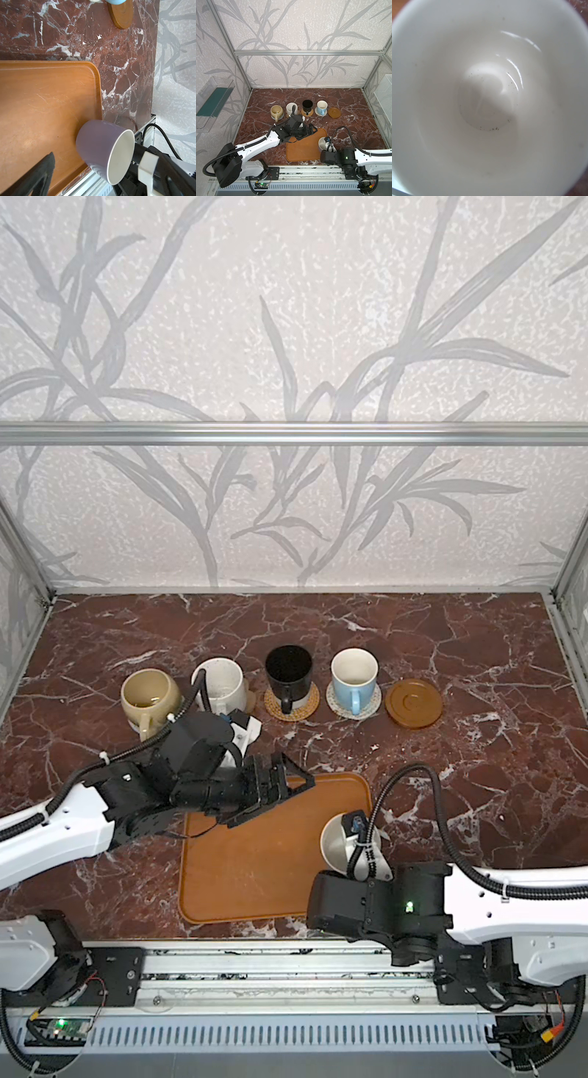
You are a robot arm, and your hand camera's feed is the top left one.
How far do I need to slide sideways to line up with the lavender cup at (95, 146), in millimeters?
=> left: 16
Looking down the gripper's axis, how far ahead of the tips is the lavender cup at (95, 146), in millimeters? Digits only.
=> 69
